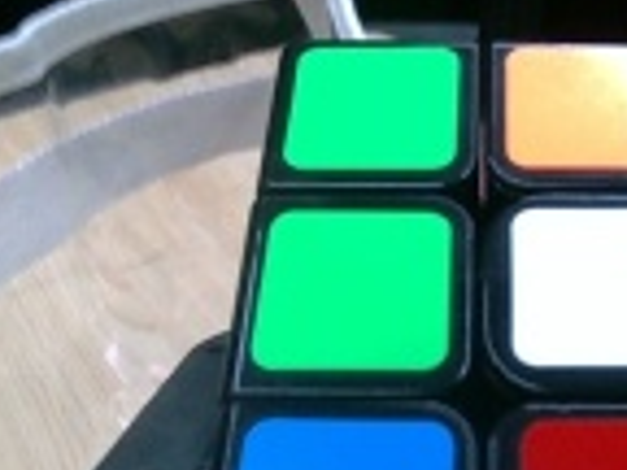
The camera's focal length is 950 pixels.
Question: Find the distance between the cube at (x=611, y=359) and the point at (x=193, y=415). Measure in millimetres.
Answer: 36 mm.

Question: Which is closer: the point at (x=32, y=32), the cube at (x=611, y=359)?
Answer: The cube at (x=611, y=359).

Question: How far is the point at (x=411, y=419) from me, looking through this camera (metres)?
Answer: 0.069 m.

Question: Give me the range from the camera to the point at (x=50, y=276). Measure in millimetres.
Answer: 482 mm.

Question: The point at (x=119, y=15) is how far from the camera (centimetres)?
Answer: 25.5 cm.

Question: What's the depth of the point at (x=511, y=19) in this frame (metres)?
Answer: 1.590 m.

